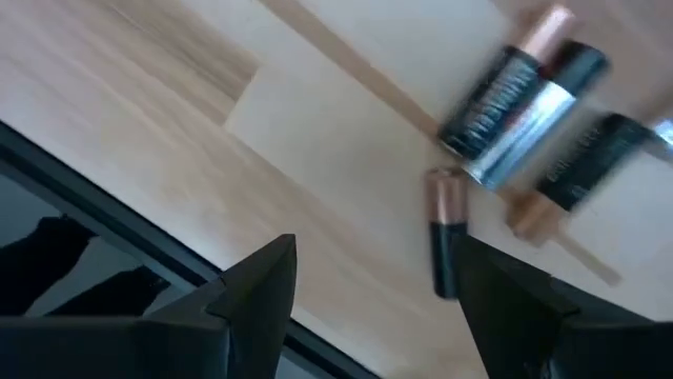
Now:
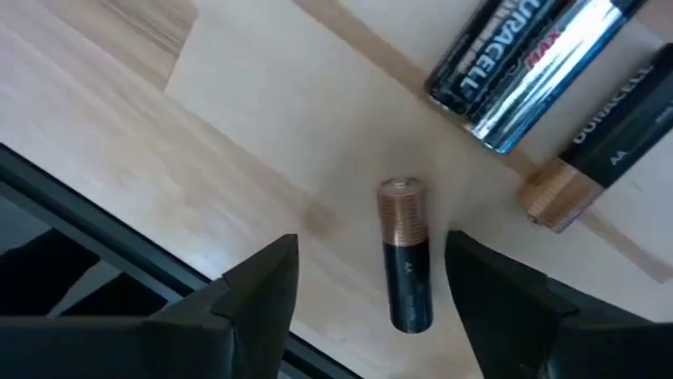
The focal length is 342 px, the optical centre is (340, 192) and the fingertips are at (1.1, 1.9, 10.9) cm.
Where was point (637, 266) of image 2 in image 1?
[595, 274]
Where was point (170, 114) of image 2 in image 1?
[226, 145]
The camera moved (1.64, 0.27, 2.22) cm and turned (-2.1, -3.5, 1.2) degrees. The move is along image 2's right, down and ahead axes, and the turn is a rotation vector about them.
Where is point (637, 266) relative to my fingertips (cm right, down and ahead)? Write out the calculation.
Match in image 1: (595, 274)
Lens distortion: small
With the camera's turn undone = (595, 274) rotated by (2.1, 3.5, -1.2) degrees = (628, 259)
Shift in x = 628 - 637 = -9 px, too small to triangulate
Depth: about 9.9 cm
Right of the camera: about 8.8 cm
Down from the camera: about 2.2 cm
Offset = (right, down, depth) - fingertips = (8.8, 2.2, 9.9) - (1.1, 1.9, 10.9) = (7.7, 0.3, -1.0) cm
If I closed now, would that point be between the fingertips? no
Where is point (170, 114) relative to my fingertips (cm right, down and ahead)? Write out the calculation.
Match in image 1: (226, 145)
Lens distortion: small
With the camera's turn undone = (226, 145) rotated by (2.1, 3.5, -1.2) degrees = (247, 135)
Shift in x = 247 - 170 = 77 px
Pixels from centre = 247 - 340 = -93 px
Depth = (focal length * move right - pixels from centre * move ahead) / shift = (342 * 1.64 - (-93) * 2.22) / 77 = (560.88 - (-206.46)) / 77 = 767.34 / 77 = 10.0 cm
Right of the camera = (x - centre x) * depth / focal length = (170 - 340) * 10.0 / 342 = -5.0 cm
Down from the camera = (y - centre y) * depth / focal length = (114 - 192) * 10.0 / 342 = -2.3 cm
Offset = (right, down, depth) - fingertips = (-5.0, -2.3, 10.0) - (1.1, 1.9, 10.9) = (-6.1, -4.2, -0.9) cm
If I closed now, would that point be between the fingertips? no
